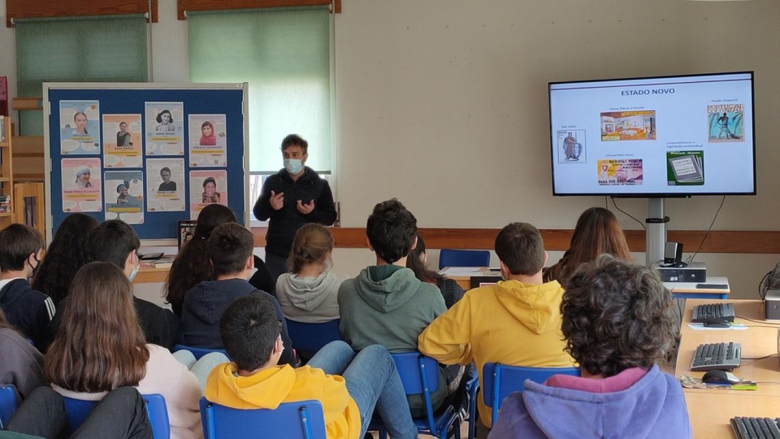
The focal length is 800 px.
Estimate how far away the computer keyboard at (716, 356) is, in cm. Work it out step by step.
Endpoints: (692, 357), (741, 356)
Physical size ≈ 15.4 cm
Size in pixels = √((741 − 692)² + (357 − 356)²) = 49 px
Depth = focal length × physical size ÷ size in pixels = 800 × 15.4 ÷ 49 = 251.4 cm
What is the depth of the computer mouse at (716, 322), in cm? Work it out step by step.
Endpoints: (703, 322), (731, 323)
Physical size ≈ 10.9 cm
Size in pixels = √((731 − 703)² + (323 − 322)²) = 28 px
Depth = focal length × physical size ÷ size in pixels = 800 × 10.9 ÷ 28 = 311.4 cm
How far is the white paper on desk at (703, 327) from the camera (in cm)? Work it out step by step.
Endpoints: (688, 326), (747, 326)
Physical size ≈ 23.0 cm
Size in pixels = 747 − 688 = 59 px
Depth = focal length × physical size ÷ size in pixels = 800 × 23.0 ÷ 59 = 311.9 cm
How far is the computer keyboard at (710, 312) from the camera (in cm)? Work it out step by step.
Endpoints: (692, 313), (734, 312)
Physical size ≈ 17.5 cm
Size in pixels = √((734 − 692)² + (313 − 312)²) = 42 px
Depth = focal length × physical size ÷ size in pixels = 800 × 17.5 ÷ 42 = 333.3 cm
